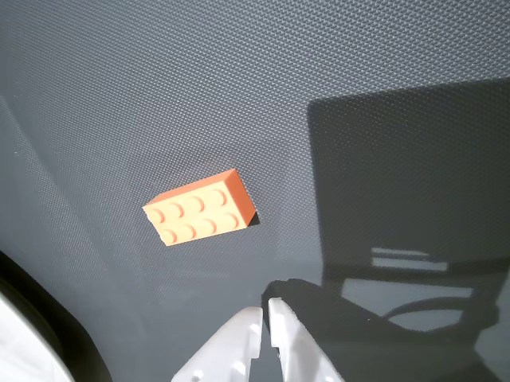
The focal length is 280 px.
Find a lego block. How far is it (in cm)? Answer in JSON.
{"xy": [211, 206], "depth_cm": 8.4}
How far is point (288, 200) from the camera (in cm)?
8.5
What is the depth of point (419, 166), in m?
0.069
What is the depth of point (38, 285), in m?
0.168
